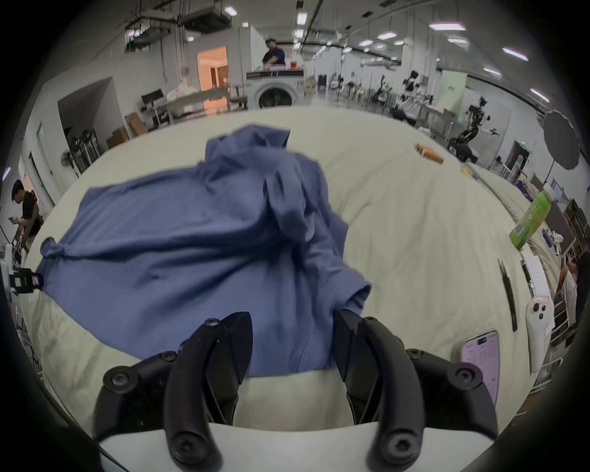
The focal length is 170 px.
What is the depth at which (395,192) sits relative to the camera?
236 millimetres

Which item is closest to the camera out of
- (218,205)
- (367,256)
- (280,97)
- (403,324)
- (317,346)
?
(403,324)

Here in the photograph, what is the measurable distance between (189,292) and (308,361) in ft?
0.42

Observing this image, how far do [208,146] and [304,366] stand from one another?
34.2 cm

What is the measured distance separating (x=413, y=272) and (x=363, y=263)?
57 millimetres

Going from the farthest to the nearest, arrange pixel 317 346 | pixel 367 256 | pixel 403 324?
pixel 367 256
pixel 317 346
pixel 403 324

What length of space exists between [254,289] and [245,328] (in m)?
0.05

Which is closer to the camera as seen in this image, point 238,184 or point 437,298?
point 437,298

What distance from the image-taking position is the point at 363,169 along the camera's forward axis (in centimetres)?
27.5

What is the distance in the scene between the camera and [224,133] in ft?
1.39

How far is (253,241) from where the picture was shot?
164mm

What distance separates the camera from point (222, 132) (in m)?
0.43

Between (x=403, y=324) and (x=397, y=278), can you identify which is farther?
(x=397, y=278)

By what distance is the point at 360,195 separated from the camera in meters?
0.23

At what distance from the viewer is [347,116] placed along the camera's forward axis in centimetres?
59.3

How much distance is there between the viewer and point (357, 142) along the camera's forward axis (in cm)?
36.6

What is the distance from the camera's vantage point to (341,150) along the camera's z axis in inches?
12.72

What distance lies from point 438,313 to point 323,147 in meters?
0.34

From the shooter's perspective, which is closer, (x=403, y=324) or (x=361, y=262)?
(x=403, y=324)

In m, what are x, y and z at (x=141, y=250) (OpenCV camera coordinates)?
(-0.188, 0.018, 0.159)

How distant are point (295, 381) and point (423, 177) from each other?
39.2 centimetres

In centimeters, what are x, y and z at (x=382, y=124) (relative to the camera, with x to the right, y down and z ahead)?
(35.8, -46.0, 56.3)

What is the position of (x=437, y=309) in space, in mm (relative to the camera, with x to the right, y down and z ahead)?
(139, 72, 124)
